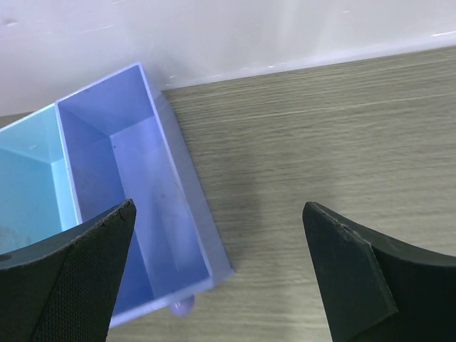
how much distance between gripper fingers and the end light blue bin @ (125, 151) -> The separation between the fingertips and the end light blue bin @ (125, 151) measures 0.160 m.
